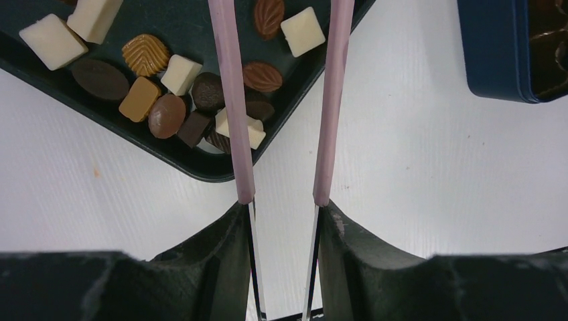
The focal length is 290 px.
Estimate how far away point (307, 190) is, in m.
0.277
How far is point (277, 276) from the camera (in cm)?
30.1
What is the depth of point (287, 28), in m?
0.212
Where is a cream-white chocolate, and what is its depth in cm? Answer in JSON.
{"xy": [52, 40], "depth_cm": 19.0}
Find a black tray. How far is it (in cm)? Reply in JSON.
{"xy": [174, 19], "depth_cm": 21.3}
